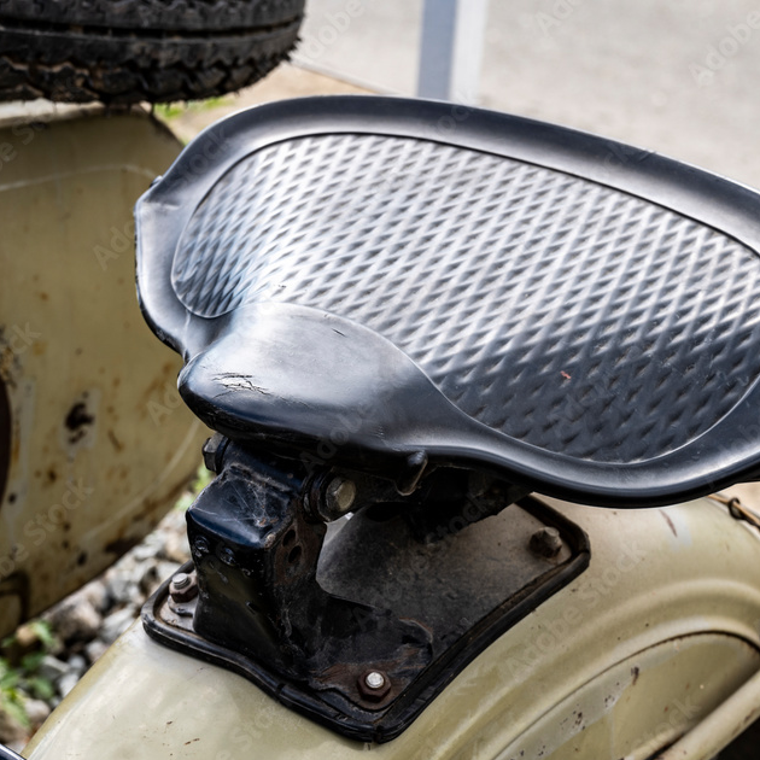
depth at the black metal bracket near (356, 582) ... 777mm.
